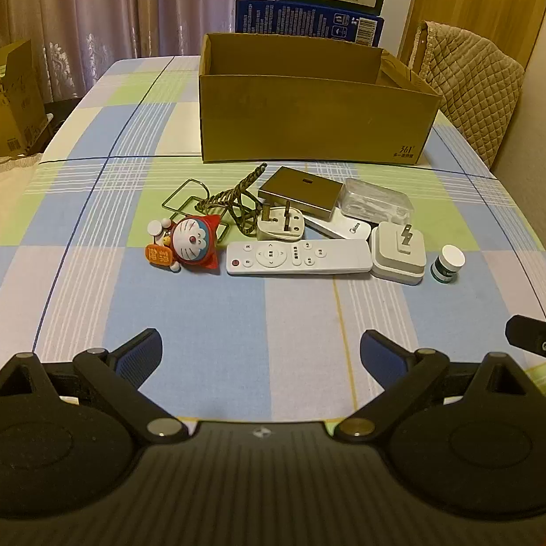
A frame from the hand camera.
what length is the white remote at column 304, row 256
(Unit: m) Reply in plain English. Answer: The span of the white remote at column 304, row 256 along its longest direction is 0.147 metres.
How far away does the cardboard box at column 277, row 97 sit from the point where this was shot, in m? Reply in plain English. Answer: Seen from the camera, the cardboard box at column 277, row 97 lies at a depth of 0.368 metres.
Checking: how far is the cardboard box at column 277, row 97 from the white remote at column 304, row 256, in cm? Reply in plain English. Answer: The distance of the cardboard box at column 277, row 97 from the white remote at column 304, row 256 is about 19.8 centimetres.
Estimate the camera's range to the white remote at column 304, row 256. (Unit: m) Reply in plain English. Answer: The distance from the camera to the white remote at column 304, row 256 is 0.325 metres.
